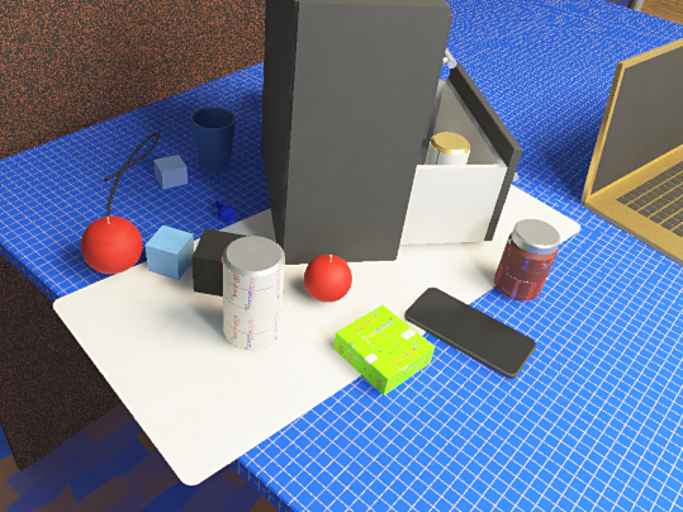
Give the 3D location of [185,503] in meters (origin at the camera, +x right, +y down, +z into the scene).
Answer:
(-0.365, 0.579, 1.507)

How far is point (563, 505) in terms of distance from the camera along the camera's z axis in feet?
2.10

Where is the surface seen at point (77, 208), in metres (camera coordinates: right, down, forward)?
(-0.373, -0.067, 0.904)

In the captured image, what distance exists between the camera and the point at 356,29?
663mm

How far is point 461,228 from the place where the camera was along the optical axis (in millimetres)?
900

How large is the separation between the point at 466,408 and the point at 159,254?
1.341ft

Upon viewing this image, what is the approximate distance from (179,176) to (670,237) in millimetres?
737

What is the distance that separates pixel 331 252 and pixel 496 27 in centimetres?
100.6

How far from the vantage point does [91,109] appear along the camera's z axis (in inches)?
46.39

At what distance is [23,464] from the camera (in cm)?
151.1

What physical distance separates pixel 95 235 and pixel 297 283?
0.25 metres

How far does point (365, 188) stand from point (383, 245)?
100mm

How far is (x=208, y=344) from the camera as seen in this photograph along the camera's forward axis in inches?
29.22

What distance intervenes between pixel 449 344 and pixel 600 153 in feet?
1.38

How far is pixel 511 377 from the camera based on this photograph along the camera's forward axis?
74.9 cm

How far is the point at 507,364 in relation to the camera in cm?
75.9

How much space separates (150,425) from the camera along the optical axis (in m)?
0.65

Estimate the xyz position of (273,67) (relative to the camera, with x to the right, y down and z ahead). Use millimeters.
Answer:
(-90, -247, 849)
